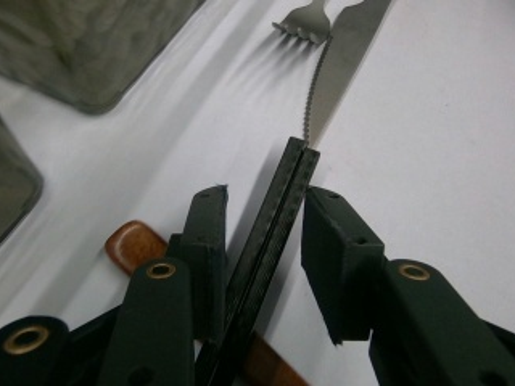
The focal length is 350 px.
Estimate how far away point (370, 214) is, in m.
0.13
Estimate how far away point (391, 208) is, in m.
0.14
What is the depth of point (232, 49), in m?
0.17
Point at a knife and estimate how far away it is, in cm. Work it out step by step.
Location: (359, 20)
Opposite edges: (320, 58), (353, 75)
Apparent size = sqrt((353 - 320)**2 + (75 - 58)**2) = 37 px
Physical size ~ 1.8 cm
Depth = focal length * physical size / apparent size = 350 * 1.8 / 37 = 17.0 cm
